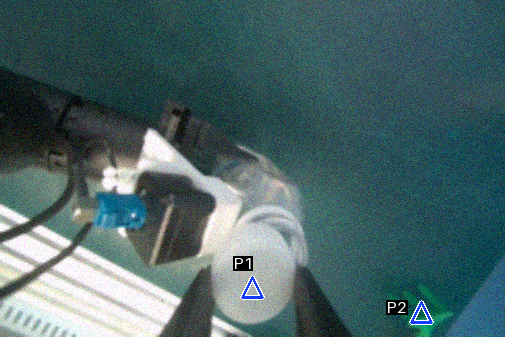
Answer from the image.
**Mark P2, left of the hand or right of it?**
right

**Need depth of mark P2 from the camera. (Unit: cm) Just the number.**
29.8

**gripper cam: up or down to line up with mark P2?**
down

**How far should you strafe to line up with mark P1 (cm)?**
0.2 right

